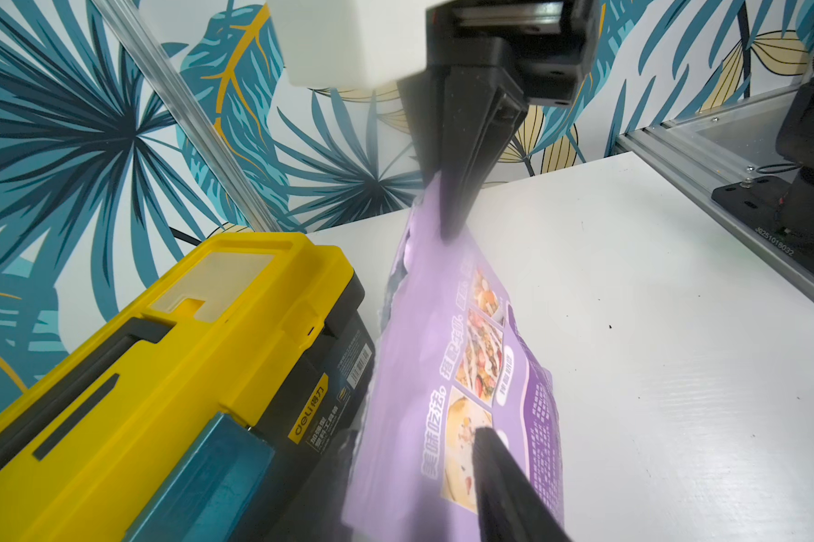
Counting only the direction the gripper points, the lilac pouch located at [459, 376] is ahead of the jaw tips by 3.1 centimeters.
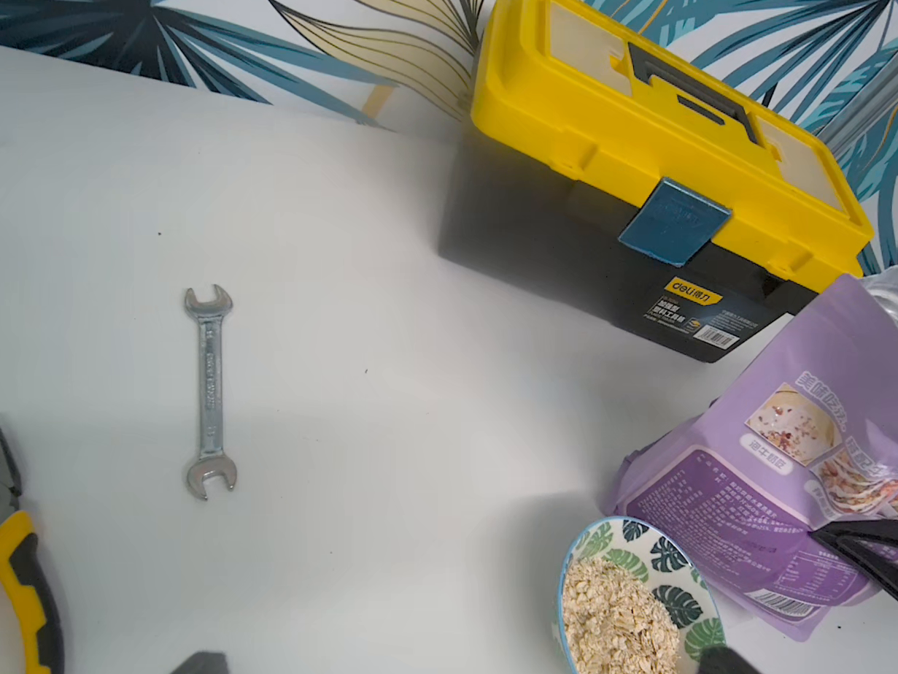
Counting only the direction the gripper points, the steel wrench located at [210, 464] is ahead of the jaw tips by 18.4 centimeters.
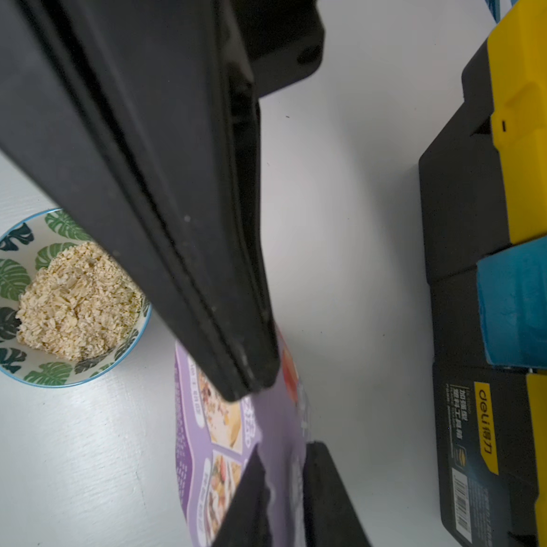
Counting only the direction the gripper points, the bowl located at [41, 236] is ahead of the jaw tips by 17.0 centimeters.
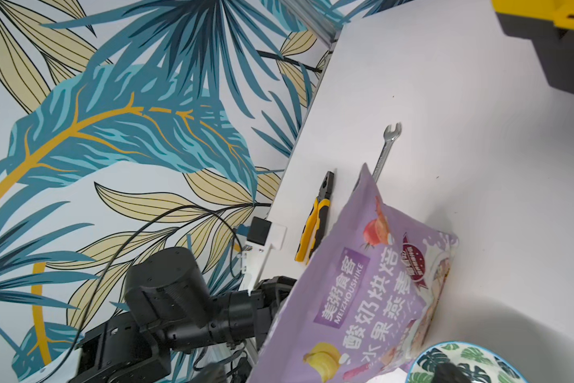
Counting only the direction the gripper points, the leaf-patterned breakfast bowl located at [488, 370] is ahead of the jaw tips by 10.9 centimeters.
